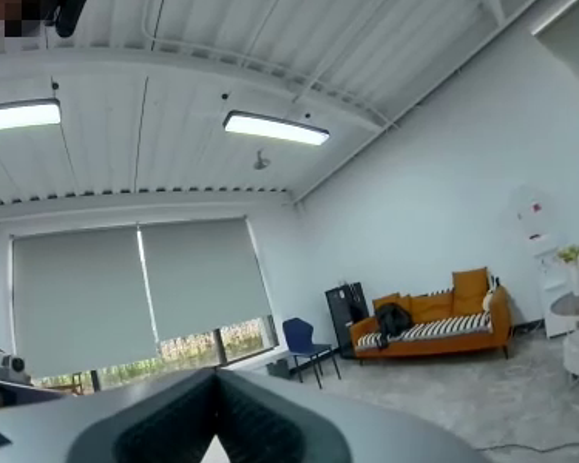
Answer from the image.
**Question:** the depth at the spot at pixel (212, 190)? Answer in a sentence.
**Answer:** The scene depth at the spot at pixel (212, 190) is 3.40 m.

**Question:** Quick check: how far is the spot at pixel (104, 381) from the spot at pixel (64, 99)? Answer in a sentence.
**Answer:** The straight-line distance between the spot at pixel (104, 381) and the spot at pixel (64, 99) is 3.00 m.

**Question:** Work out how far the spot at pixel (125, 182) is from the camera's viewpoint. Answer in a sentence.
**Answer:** Seen from the camera, the spot at pixel (125, 182) lies at a depth of 2.41 m.

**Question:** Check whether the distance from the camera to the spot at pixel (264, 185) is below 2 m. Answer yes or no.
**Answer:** No.

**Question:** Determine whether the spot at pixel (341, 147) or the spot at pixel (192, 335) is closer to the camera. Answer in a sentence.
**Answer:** Of the spot at pixel (341, 147) and the spot at pixel (192, 335), nearest the camera position is the spot at pixel (192, 335).

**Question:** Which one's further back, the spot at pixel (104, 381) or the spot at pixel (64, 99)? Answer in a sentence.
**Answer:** From the camera's viewpoint, the farther of the spot at pixel (104, 381) and the spot at pixel (64, 99) is the spot at pixel (104, 381).

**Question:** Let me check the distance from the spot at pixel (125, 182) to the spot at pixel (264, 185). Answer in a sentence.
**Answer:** The straight-line distance between the spot at pixel (125, 182) and the spot at pixel (264, 185) is 2.16 m.

